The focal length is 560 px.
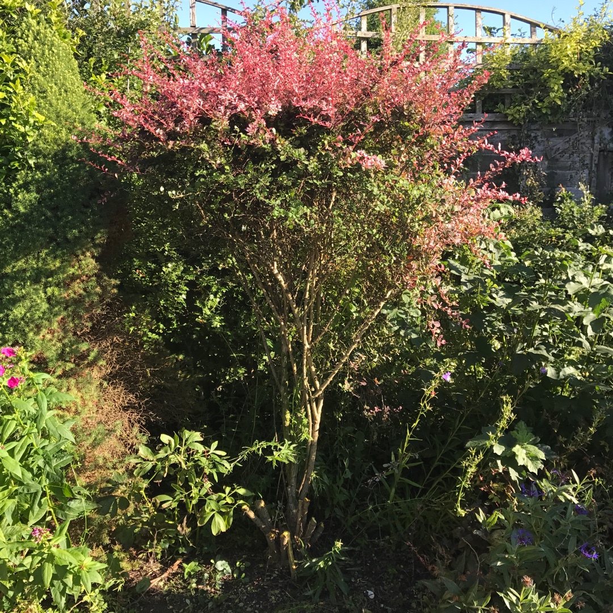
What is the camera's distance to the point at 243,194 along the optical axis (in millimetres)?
2191

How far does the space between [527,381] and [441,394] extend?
49 centimetres

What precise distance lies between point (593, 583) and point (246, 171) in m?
1.96

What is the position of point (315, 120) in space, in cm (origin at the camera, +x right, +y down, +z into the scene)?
(3, -69, 207)

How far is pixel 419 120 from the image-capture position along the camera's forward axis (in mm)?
2260

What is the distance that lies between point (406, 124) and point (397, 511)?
1.84 meters

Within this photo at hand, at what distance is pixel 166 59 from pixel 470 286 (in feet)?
7.51

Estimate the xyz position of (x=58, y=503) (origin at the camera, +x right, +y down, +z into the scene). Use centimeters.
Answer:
(-110, 87, 247)

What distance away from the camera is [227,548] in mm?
2844

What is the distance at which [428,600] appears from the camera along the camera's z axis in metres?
2.32

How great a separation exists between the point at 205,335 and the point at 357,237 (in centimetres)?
144

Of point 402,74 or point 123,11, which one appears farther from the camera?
point 123,11

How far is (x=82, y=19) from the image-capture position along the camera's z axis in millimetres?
4988

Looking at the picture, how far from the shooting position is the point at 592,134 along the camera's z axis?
26.9 feet

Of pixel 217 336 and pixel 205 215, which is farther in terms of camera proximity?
pixel 217 336

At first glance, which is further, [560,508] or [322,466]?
[322,466]

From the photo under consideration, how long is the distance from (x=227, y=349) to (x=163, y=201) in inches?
54.2

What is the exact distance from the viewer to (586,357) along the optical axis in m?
2.79

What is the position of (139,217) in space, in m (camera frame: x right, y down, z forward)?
(-0.90, -0.48, 3.03)

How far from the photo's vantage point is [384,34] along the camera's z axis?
2416 mm

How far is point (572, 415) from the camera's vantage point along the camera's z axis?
262 centimetres

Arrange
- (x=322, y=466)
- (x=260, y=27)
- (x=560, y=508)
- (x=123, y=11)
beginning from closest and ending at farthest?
(x=560, y=508), (x=260, y=27), (x=322, y=466), (x=123, y=11)

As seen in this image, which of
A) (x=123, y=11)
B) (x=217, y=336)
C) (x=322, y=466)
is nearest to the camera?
(x=322, y=466)
